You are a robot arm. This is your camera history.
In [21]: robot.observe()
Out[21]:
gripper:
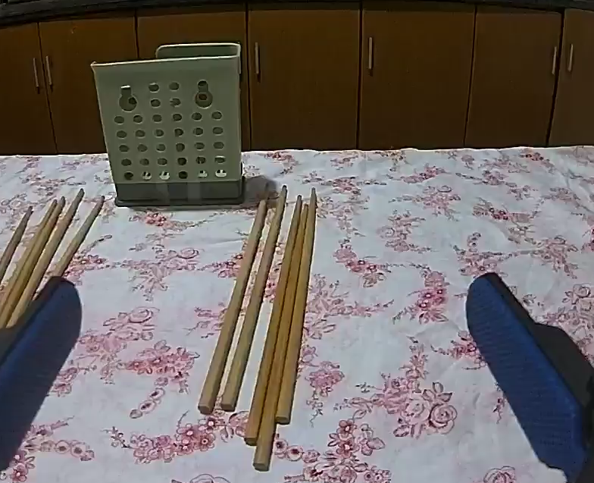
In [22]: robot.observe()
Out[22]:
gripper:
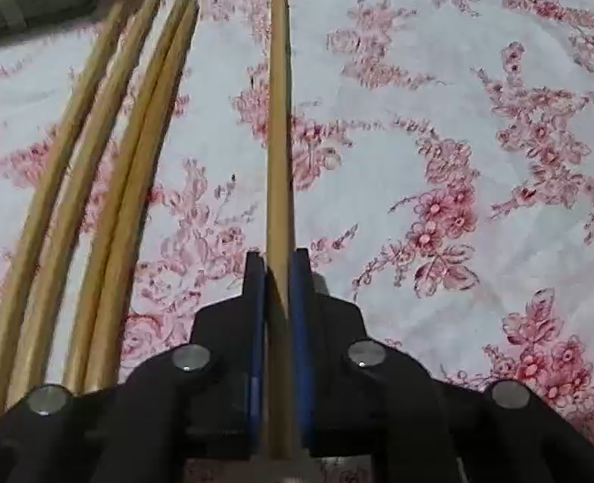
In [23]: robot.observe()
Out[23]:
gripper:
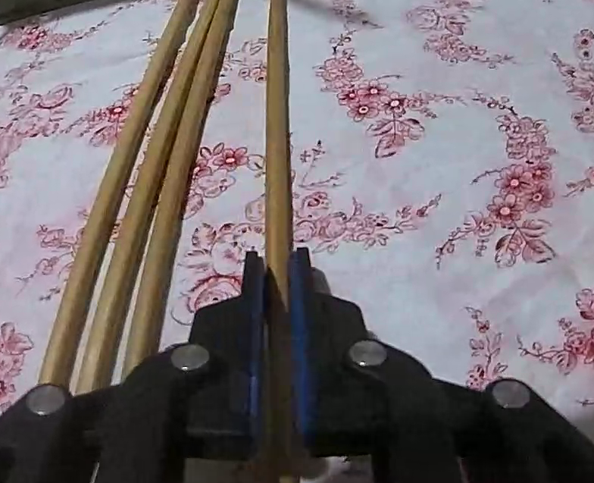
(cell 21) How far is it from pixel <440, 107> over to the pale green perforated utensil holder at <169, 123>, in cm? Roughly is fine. 137 cm.
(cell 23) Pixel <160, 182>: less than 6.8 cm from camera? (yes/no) No.
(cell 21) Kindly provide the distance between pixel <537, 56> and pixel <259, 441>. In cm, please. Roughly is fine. 170 cm.
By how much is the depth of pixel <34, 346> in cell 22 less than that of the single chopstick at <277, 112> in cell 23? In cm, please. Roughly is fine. 4 cm.
